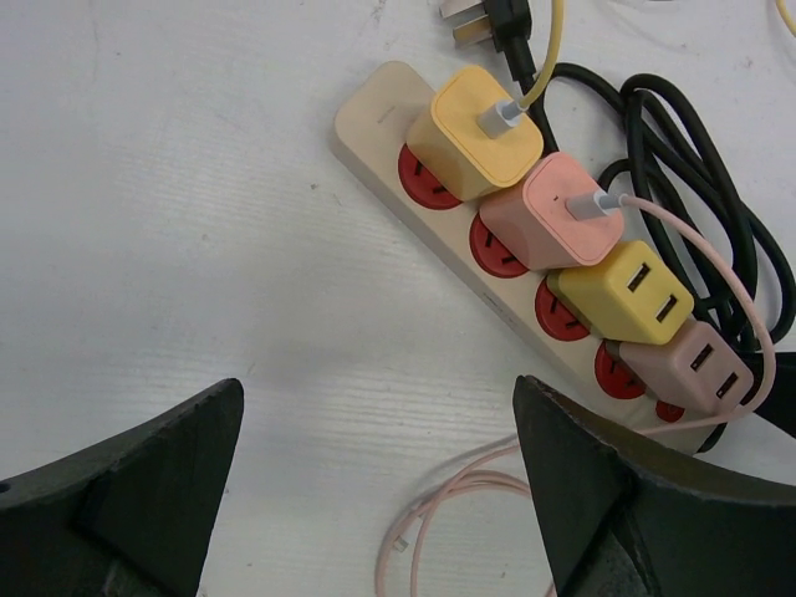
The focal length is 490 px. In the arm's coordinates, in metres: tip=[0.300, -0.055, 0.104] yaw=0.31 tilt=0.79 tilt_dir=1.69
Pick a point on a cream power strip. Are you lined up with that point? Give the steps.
Cream power strip: at (371, 124)
Going straight down, the gripper lands at: (352, 338)
Error right in the picture ≈ 0.007 m
Error up in the picture ≈ 0.097 m
Picture right, in the arm's axes = (cos(yaw), sin(yaw)) = (cos(0.31), sin(0.31)) = (0.952, 0.305)
Picture up, in the arm's axes = (-sin(yaw), cos(yaw)) = (-0.305, 0.952)
Move = error right × picture right + error up × picture up = 0.007 × (0.952, 0.305) + 0.097 × (-0.305, 0.952) = (-0.023, 0.094) m
New position = tip + move = (0.300, -0.055) + (-0.023, 0.094) = (0.277, 0.039) m
Distance to move = √((-0.023)² + 0.094²) = 0.097 m
Lined up (within 0.02 m)? 0.097 ≥ 0.02, so no
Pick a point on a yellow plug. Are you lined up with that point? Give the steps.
Yellow plug: at (474, 164)
Going straight down, the gripper lands at: (352, 338)
Error right in the picture ≈ 0.038 m
Error up in the picture ≈ 0.072 m
Picture right, in the arm's axes = (cos(yaw), sin(yaw)) = (cos(0.31), sin(0.31)) = (0.952, 0.305)
Picture up, in the arm's axes = (-sin(yaw), cos(yaw)) = (-0.305, 0.952)
Move = error right × picture right + error up × picture up = 0.038 × (0.952, 0.305) + 0.072 × (-0.305, 0.952) = (0.014, 0.080) m
New position = tip + move = (0.300, -0.055) + (0.014, 0.080) = (0.314, 0.025) m
Distance to move = √(0.014² + 0.080²) = 0.081 m
Lined up (within 0.02 m)? 0.081 ≥ 0.02, so no
